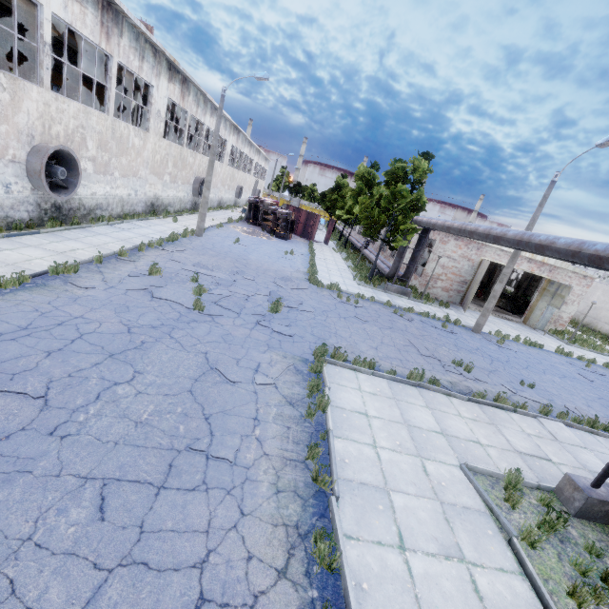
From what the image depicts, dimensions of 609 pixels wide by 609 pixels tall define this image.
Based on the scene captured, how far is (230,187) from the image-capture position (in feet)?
140

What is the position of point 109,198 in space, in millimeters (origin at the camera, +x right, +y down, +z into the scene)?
(-11144, -6076, 17438)

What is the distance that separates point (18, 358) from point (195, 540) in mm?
4999

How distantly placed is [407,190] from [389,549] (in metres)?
19.7

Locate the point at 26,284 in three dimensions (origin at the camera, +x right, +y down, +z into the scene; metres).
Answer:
(-7.75, -0.54, 8.48)

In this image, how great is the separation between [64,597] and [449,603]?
15.0ft

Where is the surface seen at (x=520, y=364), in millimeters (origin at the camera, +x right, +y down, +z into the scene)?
(10331, 2884, 14531)

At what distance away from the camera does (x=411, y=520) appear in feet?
16.4

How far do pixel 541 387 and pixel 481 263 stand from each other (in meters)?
12.7

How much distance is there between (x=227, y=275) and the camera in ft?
47.6

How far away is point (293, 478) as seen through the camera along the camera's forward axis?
5145 mm

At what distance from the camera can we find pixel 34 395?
516 cm

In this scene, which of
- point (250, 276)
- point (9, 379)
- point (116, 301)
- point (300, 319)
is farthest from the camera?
point (250, 276)

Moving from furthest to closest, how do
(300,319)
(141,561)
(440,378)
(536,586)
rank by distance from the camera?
(300,319) > (440,378) > (536,586) > (141,561)

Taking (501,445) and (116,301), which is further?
(116,301)

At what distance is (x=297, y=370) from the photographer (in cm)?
835

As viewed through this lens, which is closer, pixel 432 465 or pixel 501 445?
pixel 432 465

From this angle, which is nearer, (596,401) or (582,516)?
(582,516)

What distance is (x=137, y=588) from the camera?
10.8ft

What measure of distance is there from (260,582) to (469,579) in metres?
3.08

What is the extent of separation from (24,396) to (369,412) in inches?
270

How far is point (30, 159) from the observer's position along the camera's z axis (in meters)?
11.8

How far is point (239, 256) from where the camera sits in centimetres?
1869
